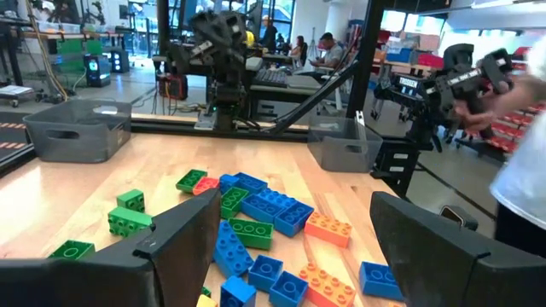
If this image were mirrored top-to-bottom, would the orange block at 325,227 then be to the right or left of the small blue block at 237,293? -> Right.
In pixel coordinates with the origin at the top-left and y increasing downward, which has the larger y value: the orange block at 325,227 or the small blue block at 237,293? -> The small blue block.
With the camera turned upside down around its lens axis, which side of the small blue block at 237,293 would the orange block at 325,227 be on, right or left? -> Left.
